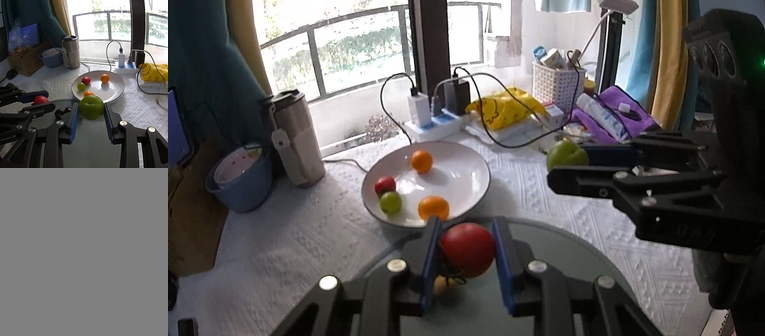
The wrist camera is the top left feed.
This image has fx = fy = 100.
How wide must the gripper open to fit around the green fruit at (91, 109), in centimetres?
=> around 3 cm
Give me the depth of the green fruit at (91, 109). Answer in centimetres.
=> around 11 cm
